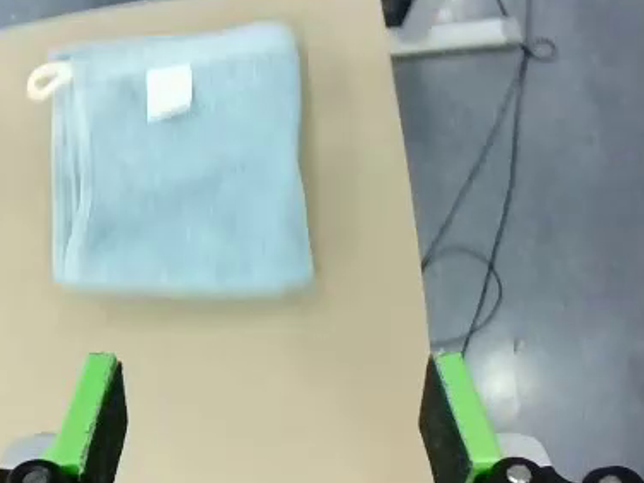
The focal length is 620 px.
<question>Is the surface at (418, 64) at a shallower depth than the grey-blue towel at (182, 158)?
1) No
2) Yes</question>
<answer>1</answer>
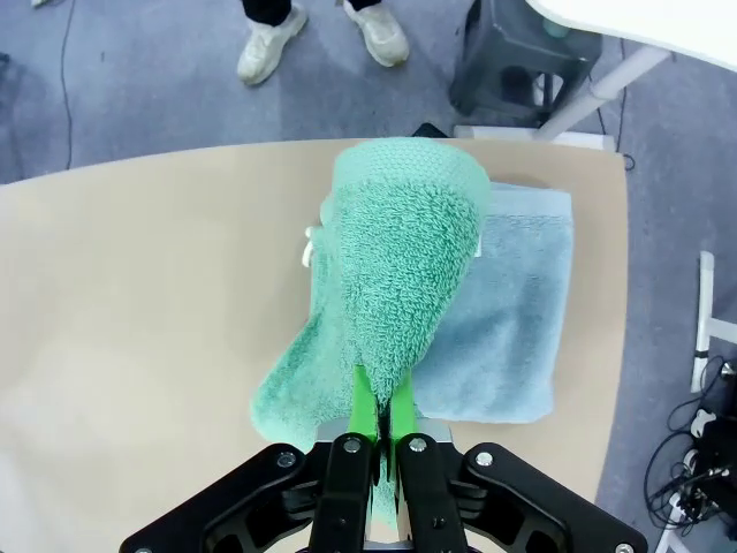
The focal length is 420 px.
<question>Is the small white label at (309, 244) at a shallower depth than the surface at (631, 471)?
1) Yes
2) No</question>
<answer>1</answer>
